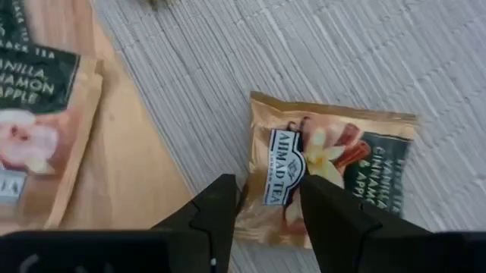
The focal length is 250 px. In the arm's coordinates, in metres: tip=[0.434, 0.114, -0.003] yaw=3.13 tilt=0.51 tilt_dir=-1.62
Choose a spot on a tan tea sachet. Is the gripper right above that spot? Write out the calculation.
Tan tea sachet: at (333, 167)
Where the gripper would land: (269, 178)
Gap right in the image ≈ 0.026 m
Gap up in the image ≈ 0.005 m
Image right, in the arm's axes = (cos(yaw), sin(yaw)) = (cos(3.13), sin(3.13)) = (-1.000, 0.012)
Image up, in the arm's axes = (-sin(yaw), cos(yaw)) = (-0.012, -1.000)
Move = gap right × image right + gap up × image up = 0.026 × (-1.000, 0.012) + 0.005 × (-0.012, -1.000) = (-0.026, -0.005) m
New position = tip + move = (0.434, 0.114) + (-0.026, -0.005) = (0.408, 0.109) m
Length of the move = √((-0.026)² + (-0.005)²) = 0.026 m
Lined up (within 0.02 m)? 0.026 ≥ 0.02, so no
